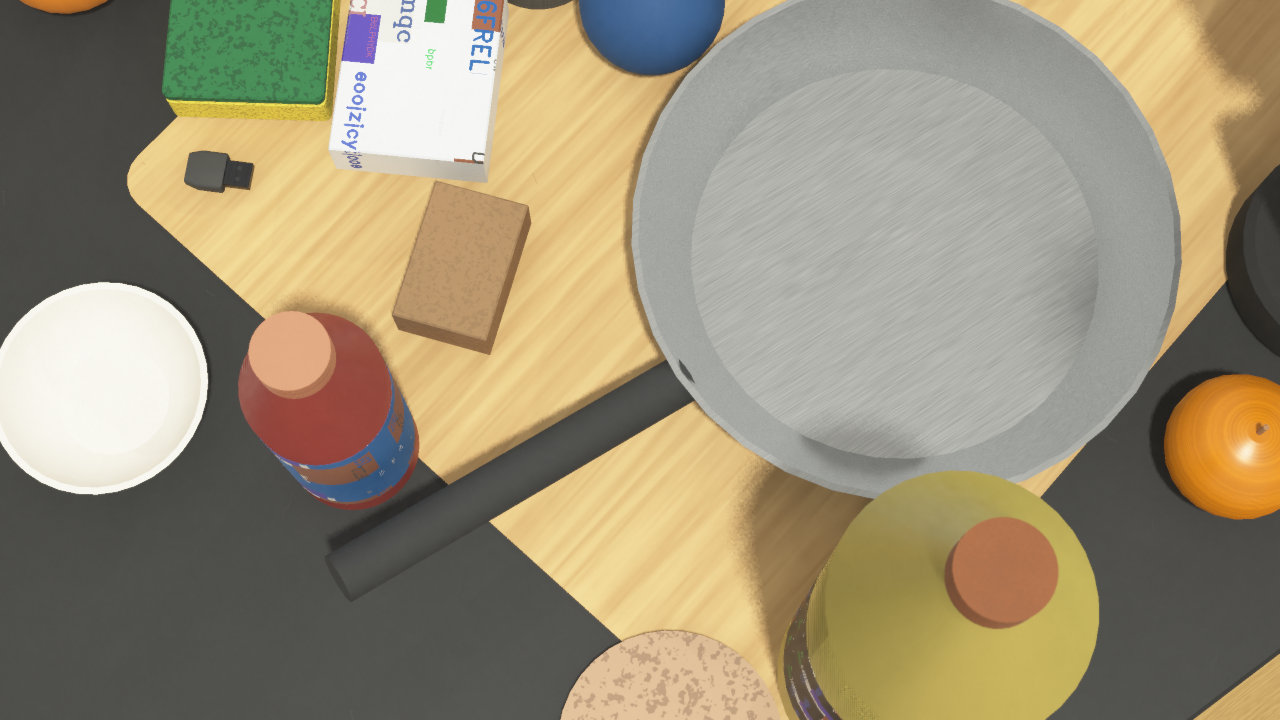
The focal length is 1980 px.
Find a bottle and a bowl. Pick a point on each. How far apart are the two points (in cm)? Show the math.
Bottle: at (328, 408), depth: about 74.7 cm
Bowl: at (100, 388), depth: about 89.1 cm
Difference in the image plane: about 12.5 cm
Depth difference = 89.1 - 74.7 = 14.4 cm
Distance = sqrt(difference in the image plane^2 + depth difference^2) = sqrt(12.5^2 + 14.4^2) = 19.1 cm
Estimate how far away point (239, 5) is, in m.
0.910
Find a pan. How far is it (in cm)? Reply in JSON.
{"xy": [872, 261], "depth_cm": 90.4}
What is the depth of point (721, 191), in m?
0.912
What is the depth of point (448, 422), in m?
0.889
